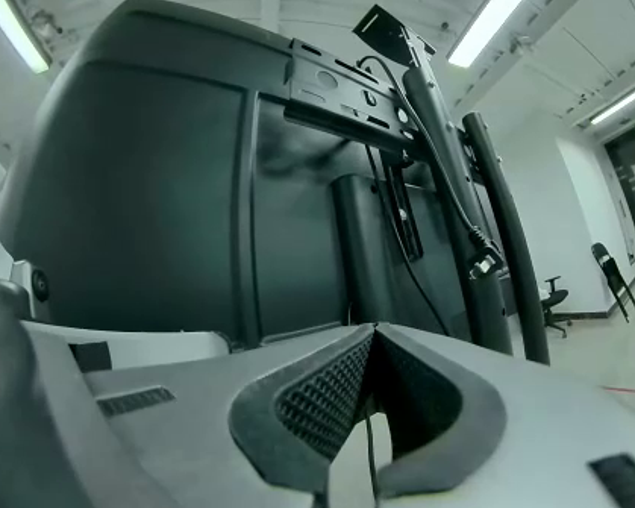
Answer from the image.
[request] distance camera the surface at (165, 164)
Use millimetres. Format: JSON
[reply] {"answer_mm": 225}
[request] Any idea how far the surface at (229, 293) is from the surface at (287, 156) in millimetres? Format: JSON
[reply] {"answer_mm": 182}
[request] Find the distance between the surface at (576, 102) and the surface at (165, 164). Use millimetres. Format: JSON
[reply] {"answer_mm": 4187}
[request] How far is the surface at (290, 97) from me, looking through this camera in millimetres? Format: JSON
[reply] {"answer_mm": 205}
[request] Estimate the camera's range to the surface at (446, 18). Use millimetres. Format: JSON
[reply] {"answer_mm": 964}
